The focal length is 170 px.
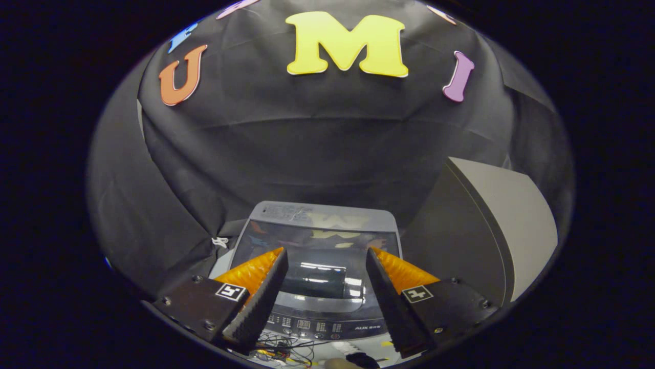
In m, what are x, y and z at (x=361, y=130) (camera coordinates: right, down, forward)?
(0.096, -0.210, 0.517)

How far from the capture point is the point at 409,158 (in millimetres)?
599

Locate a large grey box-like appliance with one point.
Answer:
(491, 231)

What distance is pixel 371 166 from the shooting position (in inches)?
24.74

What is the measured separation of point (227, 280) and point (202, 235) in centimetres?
109.5

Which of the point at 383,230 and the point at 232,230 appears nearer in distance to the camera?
the point at 383,230

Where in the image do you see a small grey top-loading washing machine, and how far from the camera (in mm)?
(322, 220), 322 mm

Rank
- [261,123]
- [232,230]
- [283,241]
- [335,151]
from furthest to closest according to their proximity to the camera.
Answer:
[232,230]
[335,151]
[261,123]
[283,241]

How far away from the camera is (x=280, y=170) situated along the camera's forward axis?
0.63m

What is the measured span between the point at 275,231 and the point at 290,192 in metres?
0.42

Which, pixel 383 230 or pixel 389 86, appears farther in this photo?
pixel 389 86

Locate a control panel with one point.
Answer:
[312,325]

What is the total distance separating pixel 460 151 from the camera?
21.99 inches

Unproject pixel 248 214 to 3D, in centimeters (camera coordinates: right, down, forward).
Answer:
(-48.3, 19.0, 85.8)

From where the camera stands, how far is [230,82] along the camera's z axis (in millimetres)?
347

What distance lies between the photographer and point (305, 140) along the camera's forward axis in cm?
53.9

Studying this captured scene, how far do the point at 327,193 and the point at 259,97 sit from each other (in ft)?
1.74

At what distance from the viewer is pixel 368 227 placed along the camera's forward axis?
314 millimetres

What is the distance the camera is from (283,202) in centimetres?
34.6

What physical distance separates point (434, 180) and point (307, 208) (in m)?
0.65
